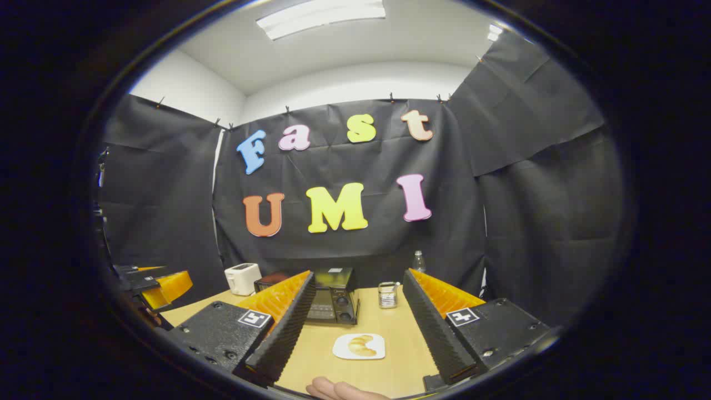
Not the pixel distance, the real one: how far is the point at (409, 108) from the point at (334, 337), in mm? 1523
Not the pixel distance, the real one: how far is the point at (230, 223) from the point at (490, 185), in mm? 1691
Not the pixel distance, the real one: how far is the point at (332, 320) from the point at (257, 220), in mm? 869
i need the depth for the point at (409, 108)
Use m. 1.098
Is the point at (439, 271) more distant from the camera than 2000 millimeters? no
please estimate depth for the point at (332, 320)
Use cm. 47.0
